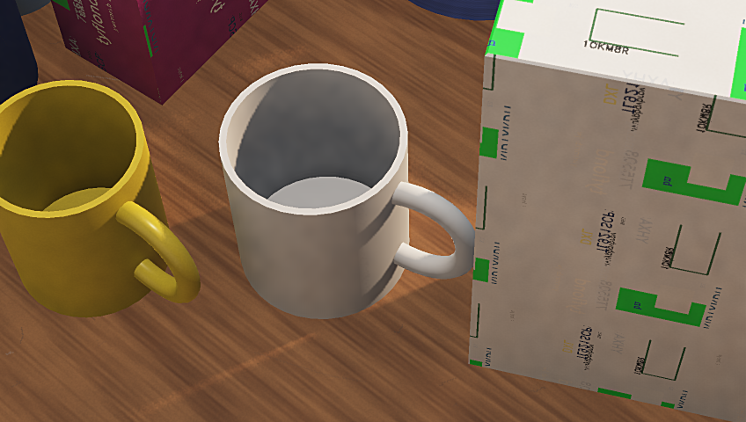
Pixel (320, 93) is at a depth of 627 millimeters.
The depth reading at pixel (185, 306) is 646 millimeters.
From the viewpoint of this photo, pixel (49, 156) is 650 millimeters away.
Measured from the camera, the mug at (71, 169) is 663 millimeters away.
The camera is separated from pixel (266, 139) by 639 millimeters.
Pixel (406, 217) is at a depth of 629 millimeters.
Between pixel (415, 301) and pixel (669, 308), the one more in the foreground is pixel (669, 308).
